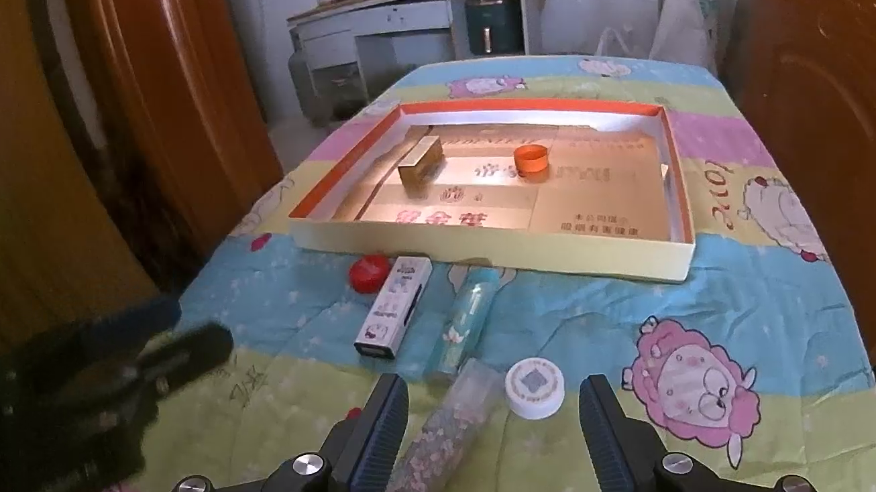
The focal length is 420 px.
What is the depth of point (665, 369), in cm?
20.7
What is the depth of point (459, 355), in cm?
21.5
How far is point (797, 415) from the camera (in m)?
0.172
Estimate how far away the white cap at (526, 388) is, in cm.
20.6
